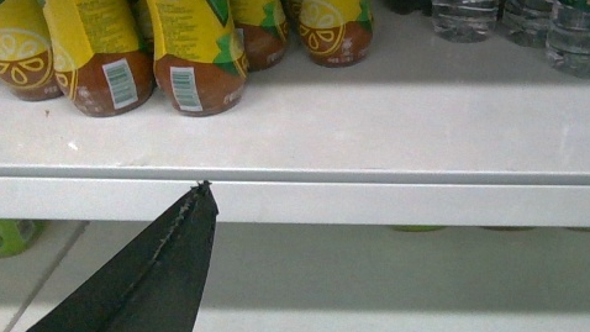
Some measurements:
Operator: Ignoring left-right and up-down, how far ahead of the fingers along the tool axis is the white shelf board at (x=436, y=131)?
[a] 36.3 centimetres
[b] 22.3 centimetres
[c] 59.2 centimetres
[d] 96.4 centimetres
Robot: b
Operator: Based on this wrist cam shot, is the white shelf board at (x=436, y=131) left of where the TCP is now?
[a] No
[b] Yes
Robot: a
